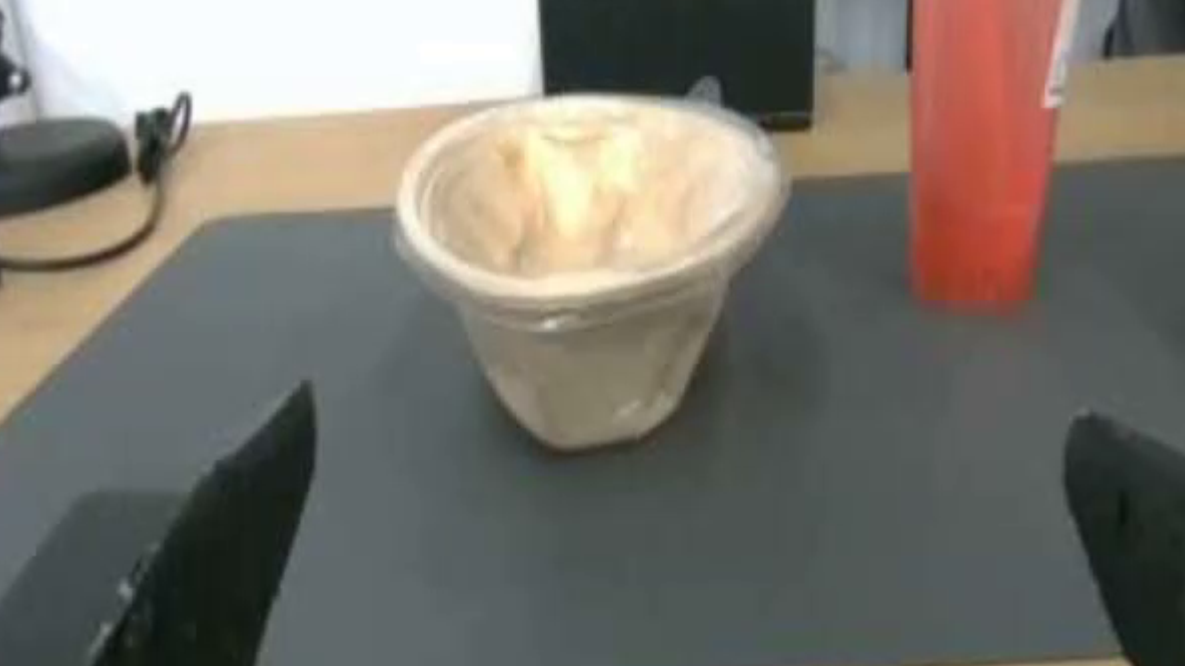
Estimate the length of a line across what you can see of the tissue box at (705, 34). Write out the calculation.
Actual span: about 19.1 cm
Edges: (541, 34), (813, 34)
Span in the image = 813 - 541 = 272 px
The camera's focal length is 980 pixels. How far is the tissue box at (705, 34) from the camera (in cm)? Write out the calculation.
Distance from the camera = focal length * actual span / span in the image = 980 * 19.1 / 272 = 68.8 cm
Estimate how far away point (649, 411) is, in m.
0.37
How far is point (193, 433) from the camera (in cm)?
40.3
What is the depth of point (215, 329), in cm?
48.7
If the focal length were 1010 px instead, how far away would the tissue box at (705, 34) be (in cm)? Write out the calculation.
Distance from the camera = focal length * actual span / span in the image = 1010 * 19.1 / 272 = 70.9 cm
